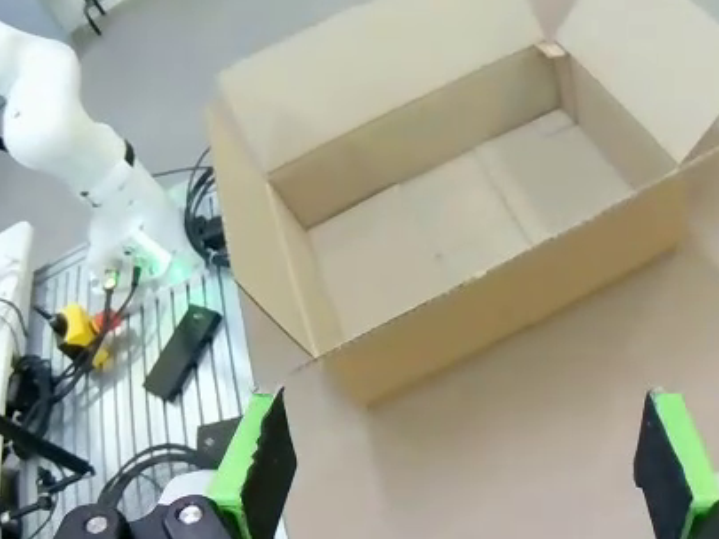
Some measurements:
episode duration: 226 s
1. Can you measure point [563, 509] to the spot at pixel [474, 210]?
337 millimeters.
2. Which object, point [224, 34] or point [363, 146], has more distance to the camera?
Point [224, 34].
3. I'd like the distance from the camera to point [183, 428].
852 millimeters.
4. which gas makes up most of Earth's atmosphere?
nitrogen
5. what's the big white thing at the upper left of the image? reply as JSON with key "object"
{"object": "robot arm"}
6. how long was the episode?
The episode lasted 226 s.
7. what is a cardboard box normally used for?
packing, storing or shipping things
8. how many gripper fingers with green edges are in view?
Two green-edged gripper fingers are in view.
